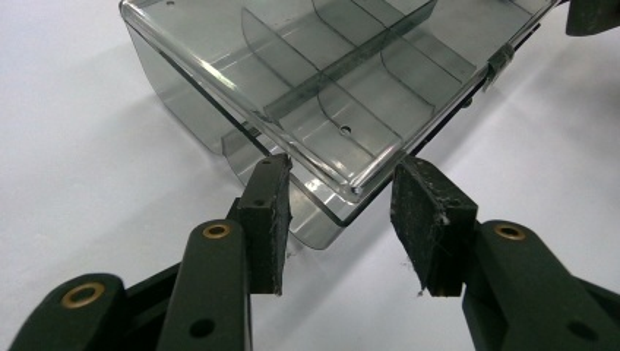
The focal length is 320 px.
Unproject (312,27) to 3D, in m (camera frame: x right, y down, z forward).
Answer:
(0.001, -0.094, 0.199)

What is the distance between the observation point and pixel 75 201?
13.3 centimetres

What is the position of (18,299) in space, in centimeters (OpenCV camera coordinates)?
(-10.6, 4.5, 11.4)

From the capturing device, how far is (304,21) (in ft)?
0.656

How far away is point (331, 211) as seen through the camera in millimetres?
91

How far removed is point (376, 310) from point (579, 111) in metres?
0.207

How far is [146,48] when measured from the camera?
0.117 metres

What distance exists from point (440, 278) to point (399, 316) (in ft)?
0.243

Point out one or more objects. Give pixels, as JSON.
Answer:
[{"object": "box", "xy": [329, 72]}]

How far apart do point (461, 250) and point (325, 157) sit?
0.096m

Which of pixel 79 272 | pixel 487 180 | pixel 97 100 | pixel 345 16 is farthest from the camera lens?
pixel 345 16

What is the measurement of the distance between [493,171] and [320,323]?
0.429 feet

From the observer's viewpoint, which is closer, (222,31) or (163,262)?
(163,262)

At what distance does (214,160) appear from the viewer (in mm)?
152

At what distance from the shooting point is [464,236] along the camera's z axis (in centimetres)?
6.8

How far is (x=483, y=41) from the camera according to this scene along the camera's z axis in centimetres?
19.9

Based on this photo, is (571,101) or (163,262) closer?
(163,262)

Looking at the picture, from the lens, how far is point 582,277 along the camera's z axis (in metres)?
0.161
